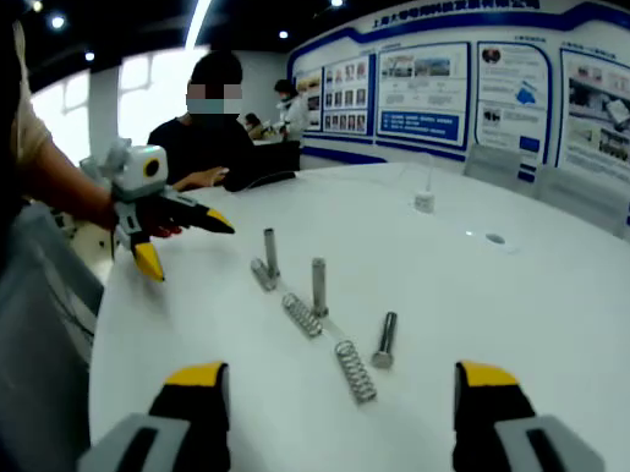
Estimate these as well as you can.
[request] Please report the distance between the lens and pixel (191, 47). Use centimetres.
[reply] ~303.7 centimetres
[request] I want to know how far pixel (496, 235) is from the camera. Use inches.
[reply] ~15.6 inches
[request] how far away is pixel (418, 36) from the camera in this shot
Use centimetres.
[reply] ~187.3 centimetres
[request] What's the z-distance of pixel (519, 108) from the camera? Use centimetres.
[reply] ~132.1 centimetres
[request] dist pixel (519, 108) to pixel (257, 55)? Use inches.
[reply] ~172.3 inches
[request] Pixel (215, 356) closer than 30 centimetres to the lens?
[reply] yes
